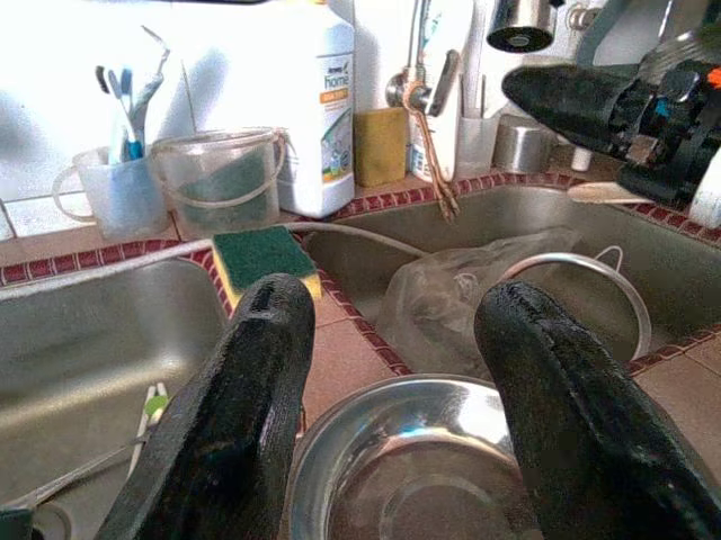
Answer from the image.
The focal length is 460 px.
> Give me the direct distance from the spot at pixel x=365, y=102 to the spot at pixel x=372, y=351. Report lengths in cm. Round it.
37 cm
> The spot at pixel x=570, y=60 vs the spot at pixel x=222, y=97: is the first one nearer the camera? Answer yes or no.
No
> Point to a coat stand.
Can't see any coat stand
> Find the bowl and give the pixel.
x=417, y=473
